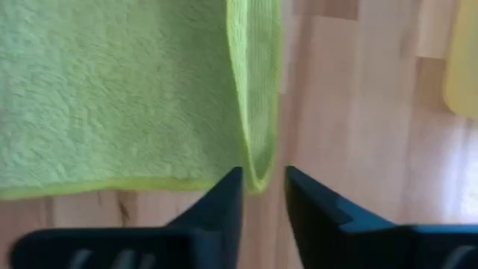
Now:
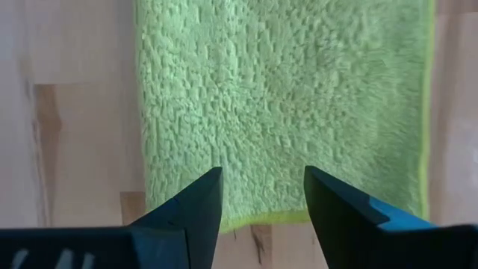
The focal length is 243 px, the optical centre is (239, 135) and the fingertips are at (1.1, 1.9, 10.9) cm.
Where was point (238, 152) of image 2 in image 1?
[100, 115]
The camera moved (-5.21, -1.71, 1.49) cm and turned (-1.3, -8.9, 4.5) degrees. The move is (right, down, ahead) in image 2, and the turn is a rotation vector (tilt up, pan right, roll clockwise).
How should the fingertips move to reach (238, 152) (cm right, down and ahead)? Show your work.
In image 1: (100, 115)
Lens distortion: small
Without the rotation = (100, 115) rotated by (1.3, 8.9, -4.5) degrees = (145, 120)
Parallax in x = 145 - 238 = -93 px
Pixels from centre = 145 - 239 = -94 px
Depth = (focal length * move right - pixels from centre * move ahead) / parallax = (243 * (-5.21) - (-94) * 1.49) / (-93) = (-1266.03 - (-140.06)) / (-93) = -1125.97 / (-93) = 12.1 cm
Right of the camera = (x - centre x) * depth / focal length = (238 - 239) * 12.1 / 243 = 0.0 cm
Down from the camera = (y - centre y) * depth / focal length = (152 - 135) * 12.1 / 243 = 0.8 cm
From the fingertips = (right, down, depth) - fingertips = (0.0, 0.8, 12.1) - (1.1, 1.9, 10.9) = (-1.1, -1.1, 1.2) cm
Is that point where the fingertips would close? no
